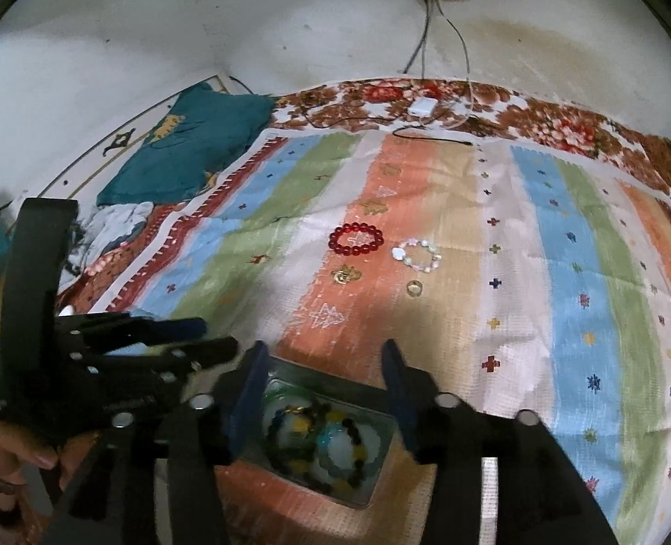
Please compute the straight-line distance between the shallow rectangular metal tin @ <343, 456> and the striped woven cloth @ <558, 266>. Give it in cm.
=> About 35.7 cm.
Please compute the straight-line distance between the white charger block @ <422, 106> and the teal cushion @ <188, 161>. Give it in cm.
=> About 69.8 cm.
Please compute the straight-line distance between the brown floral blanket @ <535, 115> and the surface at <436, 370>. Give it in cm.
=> About 84.9 cm.
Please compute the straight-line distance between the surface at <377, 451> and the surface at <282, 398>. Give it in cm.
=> About 10.7 cm.
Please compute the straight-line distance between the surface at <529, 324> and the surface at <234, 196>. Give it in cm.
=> About 59.3 cm.
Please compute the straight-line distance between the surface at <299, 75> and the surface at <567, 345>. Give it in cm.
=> About 120.4 cm.
